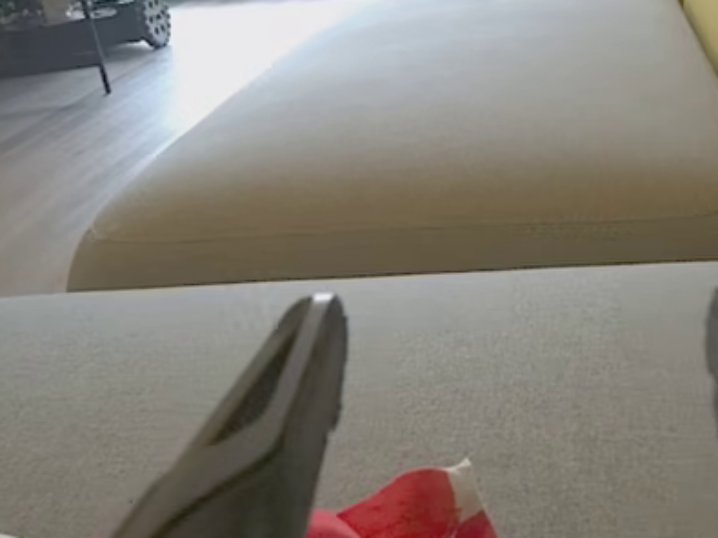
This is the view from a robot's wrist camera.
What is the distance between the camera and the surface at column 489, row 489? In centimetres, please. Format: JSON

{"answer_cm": 30.6}

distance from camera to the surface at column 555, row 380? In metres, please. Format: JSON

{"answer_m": 0.358}

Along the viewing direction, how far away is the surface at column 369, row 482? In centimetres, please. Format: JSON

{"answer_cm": 31.9}

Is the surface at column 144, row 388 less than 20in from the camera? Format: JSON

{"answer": true}

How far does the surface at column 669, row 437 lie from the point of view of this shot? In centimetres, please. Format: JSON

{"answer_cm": 31.2}

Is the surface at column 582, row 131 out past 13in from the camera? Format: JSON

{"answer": true}

